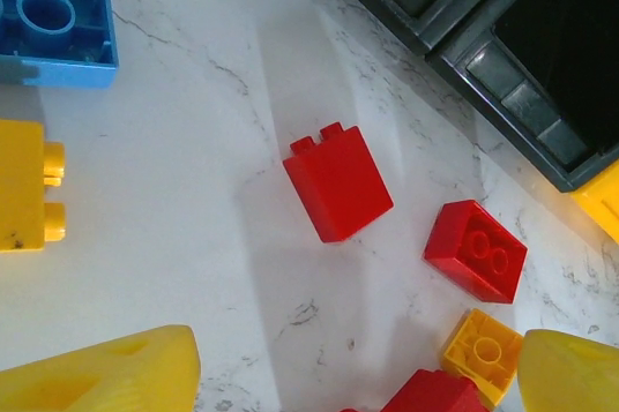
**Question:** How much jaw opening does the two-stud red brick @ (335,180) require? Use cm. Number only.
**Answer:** 3.4

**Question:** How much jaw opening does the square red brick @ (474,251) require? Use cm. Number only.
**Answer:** 3.6

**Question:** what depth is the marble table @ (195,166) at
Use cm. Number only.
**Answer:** 16.3

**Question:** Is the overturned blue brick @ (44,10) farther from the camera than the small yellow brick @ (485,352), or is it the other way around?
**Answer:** small yellow brick

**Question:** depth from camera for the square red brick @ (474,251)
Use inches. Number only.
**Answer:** 8.4

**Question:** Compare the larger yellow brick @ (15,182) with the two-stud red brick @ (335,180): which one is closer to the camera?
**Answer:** larger yellow brick

